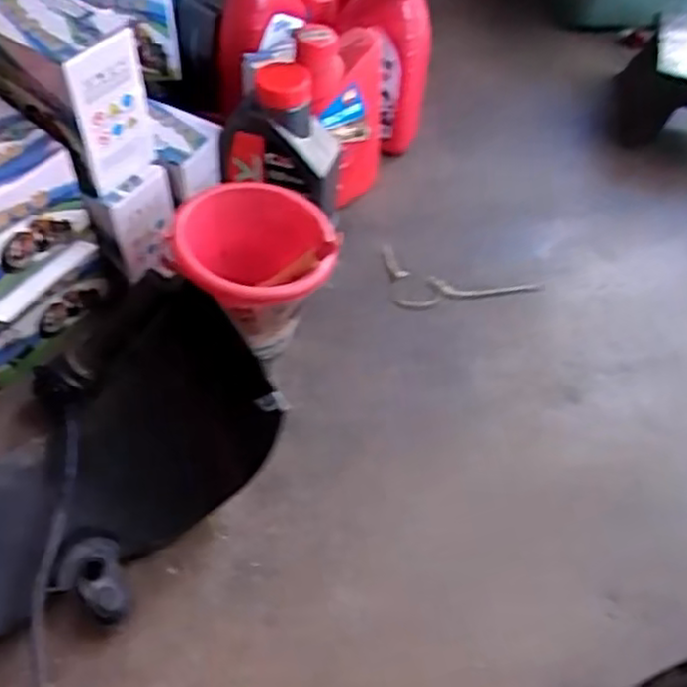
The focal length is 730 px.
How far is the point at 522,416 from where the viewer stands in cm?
74.2

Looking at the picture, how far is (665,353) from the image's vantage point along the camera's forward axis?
79.2 cm

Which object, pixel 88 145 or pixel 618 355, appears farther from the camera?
pixel 618 355

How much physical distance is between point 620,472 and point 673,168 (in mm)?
528

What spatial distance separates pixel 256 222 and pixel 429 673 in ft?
1.476

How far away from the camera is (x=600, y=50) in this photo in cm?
116.9

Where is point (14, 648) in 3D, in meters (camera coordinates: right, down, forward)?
(-0.259, 0.240, 0.564)

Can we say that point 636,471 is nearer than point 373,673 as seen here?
No

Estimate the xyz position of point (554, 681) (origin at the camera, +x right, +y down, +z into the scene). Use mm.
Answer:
(169, 271, 582)

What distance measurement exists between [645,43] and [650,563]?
82.7 cm

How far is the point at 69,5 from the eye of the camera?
2.030ft

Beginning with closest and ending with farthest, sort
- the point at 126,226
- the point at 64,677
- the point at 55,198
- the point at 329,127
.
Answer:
the point at 64,677 < the point at 55,198 < the point at 126,226 < the point at 329,127

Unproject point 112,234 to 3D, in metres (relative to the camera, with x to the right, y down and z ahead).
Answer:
(-0.230, -0.108, 0.723)

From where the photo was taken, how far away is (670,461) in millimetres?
713

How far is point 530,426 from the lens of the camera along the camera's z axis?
735 millimetres

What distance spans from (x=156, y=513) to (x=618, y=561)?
0.411 metres

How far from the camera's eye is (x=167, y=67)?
88.5cm

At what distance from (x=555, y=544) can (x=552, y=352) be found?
8.59 inches

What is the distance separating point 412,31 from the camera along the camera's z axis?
85.5cm

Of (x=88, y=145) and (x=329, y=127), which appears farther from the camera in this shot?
(x=329, y=127)

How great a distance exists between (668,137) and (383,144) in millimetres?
421

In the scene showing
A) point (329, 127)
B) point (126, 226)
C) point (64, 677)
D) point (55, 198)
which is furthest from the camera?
point (329, 127)

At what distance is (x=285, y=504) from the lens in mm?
656
